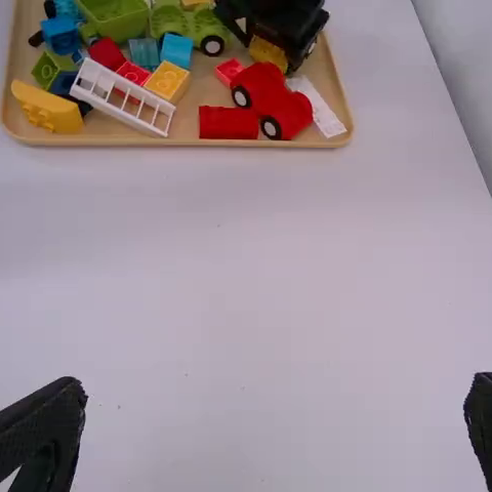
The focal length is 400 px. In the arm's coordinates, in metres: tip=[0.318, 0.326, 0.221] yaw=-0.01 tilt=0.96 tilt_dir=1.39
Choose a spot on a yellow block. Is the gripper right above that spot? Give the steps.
Yellow block: at (166, 81)
Spot straight below the gripper: (203, 441)
Error right in the picture ~ -0.070 m
Error up in the picture ~ 0.351 m
Picture right, in the arm's axes = (cos(yaw), sin(yaw)) = (cos(-0.01), sin(-0.01)) = (1.000, -0.010)
Picture up, in the arm's axes = (-sin(yaw), cos(yaw)) = (0.010, 1.000)
Move = error right * picture right + error up * picture up = -0.070 * (1.000, -0.010) + 0.351 * (0.010, 1.000) = (-0.066, 0.352) m
Goal = tip + move = (0.318, 0.326) + (-0.066, 0.352) = (0.252, 0.678) m
Distance to move = sqrt((-0.066)**2 + 0.352**2) = 0.358 m
Lined up (within 0.02 m)? 0.358 >= 0.02, so no
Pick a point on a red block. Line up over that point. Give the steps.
Red block: at (226, 122)
Spot straight below the gripper: (203, 441)
Error right in the picture ~ -0.002 m
Error up in the picture ~ 0.309 m
Picture right, in the arm's axes = (cos(yaw), sin(yaw)) = (cos(-0.01), sin(-0.01)) = (1.000, -0.010)
Picture up, in the arm's axes = (-sin(yaw), cos(yaw)) = (0.010, 1.000)
Move = error right * picture right + error up * picture up = -0.002 * (1.000, -0.010) + 0.309 * (0.010, 1.000) = (0.001, 0.309) m
Goal = tip + move = (0.318, 0.326) + (0.001, 0.309) = (0.319, 0.635) m
Distance to move = sqrt(0.001**2 + 0.309**2) = 0.309 m
Lined up before the move (within 0.02 m)? 0.309 >= 0.02, so no
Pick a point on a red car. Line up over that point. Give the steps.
Red car: at (273, 101)
Spot straight below the gripper: (203, 441)
Error right in the picture ~ 0.048 m
Error up in the picture ~ 0.341 m
Picture right, in the arm's axes = (cos(yaw), sin(yaw)) = (cos(-0.01), sin(-0.01)) = (1.000, -0.010)
Picture up, in the arm's axes = (-sin(yaw), cos(yaw)) = (0.010, 1.000)
Move = error right * picture right + error up * picture up = 0.048 * (1.000, -0.010) + 0.341 * (0.010, 1.000) = (0.051, 0.341) m
Goal = tip + move = (0.318, 0.326) + (0.051, 0.341) = (0.369, 0.667) m
Distance to move = sqrt(0.051**2 + 0.341**2) = 0.345 m
Lined up before the move (within 0.02 m)? 0.345 >= 0.02, so no
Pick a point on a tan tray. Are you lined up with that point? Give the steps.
Tan tray: at (152, 140)
Spot straight below the gripper: (203, 441)
Error right in the picture ~ -0.076 m
Error up in the picture ~ 0.280 m
Picture right, in the arm's axes = (cos(yaw), sin(yaw)) = (cos(-0.01), sin(-0.01)) = (1.000, -0.010)
Picture up, in the arm's axes = (-sin(yaw), cos(yaw)) = (0.010, 1.000)
Move = error right * picture right + error up * picture up = -0.076 * (1.000, -0.010) + 0.280 * (0.010, 1.000) = (-0.073, 0.281) m
Goal = tip + move = (0.318, 0.326) + (-0.073, 0.281) = (0.245, 0.607) m
Distance to move = sqrt((-0.073)**2 + 0.281**2) = 0.290 m
Lined up (within 0.02 m)? 0.290 >= 0.02, so no
